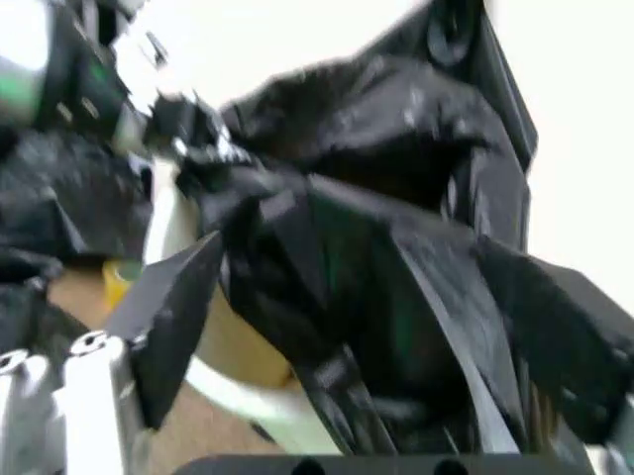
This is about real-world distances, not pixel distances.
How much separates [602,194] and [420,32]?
0.858 feet

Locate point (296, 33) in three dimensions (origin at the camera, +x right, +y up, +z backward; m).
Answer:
(-0.028, 0.257, -0.532)

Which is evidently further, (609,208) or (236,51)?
(236,51)

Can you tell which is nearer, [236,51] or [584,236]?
[584,236]

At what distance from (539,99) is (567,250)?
14.5cm

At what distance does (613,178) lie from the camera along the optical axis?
364 mm

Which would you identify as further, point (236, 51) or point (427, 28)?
point (236, 51)

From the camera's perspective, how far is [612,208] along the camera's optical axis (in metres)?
0.367

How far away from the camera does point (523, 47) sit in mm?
387

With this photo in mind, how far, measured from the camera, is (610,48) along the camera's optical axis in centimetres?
34.9

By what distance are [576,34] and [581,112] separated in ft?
0.217

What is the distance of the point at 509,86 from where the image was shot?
0.354 m

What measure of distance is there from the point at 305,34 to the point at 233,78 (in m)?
0.167

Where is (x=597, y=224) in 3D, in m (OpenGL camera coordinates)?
(0.337, 0.013, -0.376)

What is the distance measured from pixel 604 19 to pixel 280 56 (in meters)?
0.432

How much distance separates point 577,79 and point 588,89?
0.015 m

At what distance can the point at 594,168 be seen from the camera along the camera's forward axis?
0.370 metres

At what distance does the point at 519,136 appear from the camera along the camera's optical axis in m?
0.341

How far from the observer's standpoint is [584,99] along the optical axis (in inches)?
14.40

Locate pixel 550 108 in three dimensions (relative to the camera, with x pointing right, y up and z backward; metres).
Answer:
(0.285, 0.118, -0.383)

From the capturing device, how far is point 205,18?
621 mm
